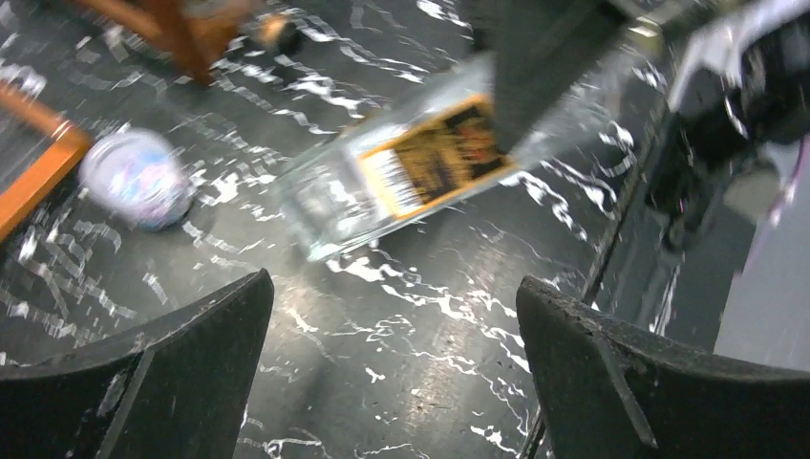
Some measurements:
Sweeping your eyes across from the left edge, would the wine rack @ x=186, y=24 be seen after or before the midpoint?
before
Once the photo is flipped left to right, which side of the frame holds the wine rack @ x=186, y=24, left or right?
right
